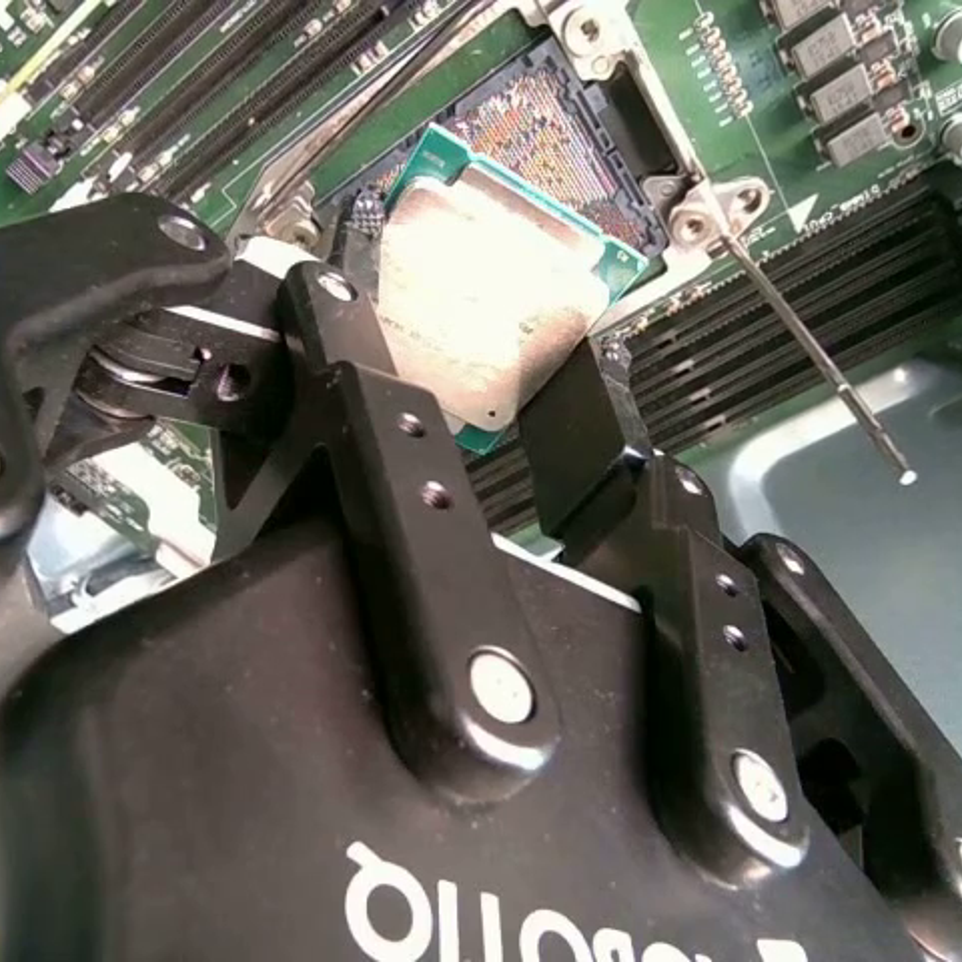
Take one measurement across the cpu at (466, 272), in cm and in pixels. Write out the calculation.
True size ≈ 4.4 cm
Endpoints: (386, 200), (564, 359)
Apparent size = √((564 − 386)² + (359 − 200)²) = 239 px
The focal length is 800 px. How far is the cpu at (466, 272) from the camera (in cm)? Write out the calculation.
Distance = focal length × true size ÷ apparent size = 800 × 4.4 ÷ 239 = 14.7 cm
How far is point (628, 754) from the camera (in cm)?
7.9
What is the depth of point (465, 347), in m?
0.15
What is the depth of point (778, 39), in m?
0.15
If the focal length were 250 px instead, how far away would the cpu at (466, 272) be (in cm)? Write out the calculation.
Distance = focal length × true size ÷ apparent size = 250 × 4.4 ÷ 239 = 4.6 cm
